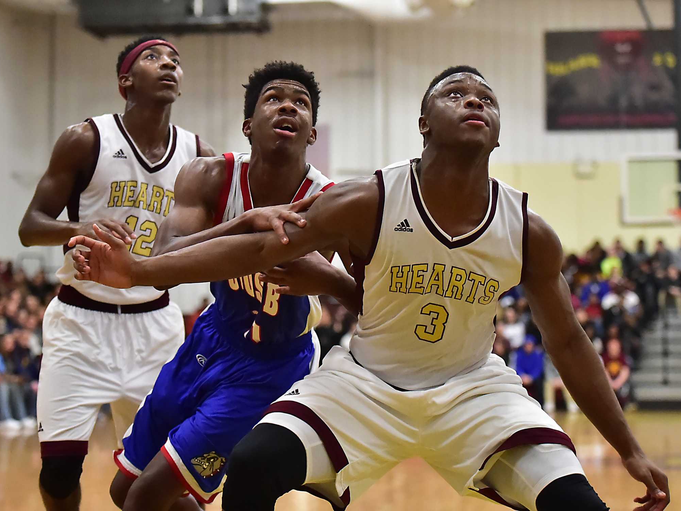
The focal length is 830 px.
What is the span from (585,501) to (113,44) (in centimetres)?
2124

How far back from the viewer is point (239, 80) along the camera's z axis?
21.2 meters

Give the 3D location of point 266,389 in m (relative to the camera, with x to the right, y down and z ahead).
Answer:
(-0.35, 0.63, 3.93)

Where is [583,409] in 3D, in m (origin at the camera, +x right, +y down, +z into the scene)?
(1.01, 0.64, 3.46)

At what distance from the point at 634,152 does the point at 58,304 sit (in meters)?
18.2

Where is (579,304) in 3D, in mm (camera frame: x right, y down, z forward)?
(4547, 933, 15855)

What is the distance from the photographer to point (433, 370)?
11.5 feet

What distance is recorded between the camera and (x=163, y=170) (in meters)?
4.76

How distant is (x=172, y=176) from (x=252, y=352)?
132cm

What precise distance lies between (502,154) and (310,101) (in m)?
17.4

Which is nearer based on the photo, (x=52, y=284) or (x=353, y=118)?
(x=52, y=284)

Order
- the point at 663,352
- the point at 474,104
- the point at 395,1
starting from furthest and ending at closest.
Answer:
the point at 395,1 > the point at 663,352 > the point at 474,104

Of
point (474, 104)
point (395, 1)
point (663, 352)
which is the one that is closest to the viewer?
point (474, 104)

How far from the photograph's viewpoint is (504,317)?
1562 cm

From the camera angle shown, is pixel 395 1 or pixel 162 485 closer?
pixel 162 485

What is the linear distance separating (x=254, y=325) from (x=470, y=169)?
4.13ft

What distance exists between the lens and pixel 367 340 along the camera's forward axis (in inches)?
141

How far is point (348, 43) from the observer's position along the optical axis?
21406mm

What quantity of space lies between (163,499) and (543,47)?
62.4ft

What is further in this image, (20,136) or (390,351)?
(20,136)

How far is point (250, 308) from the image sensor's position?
397cm

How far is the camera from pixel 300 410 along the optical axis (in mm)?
3276

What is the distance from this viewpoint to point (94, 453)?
973 centimetres
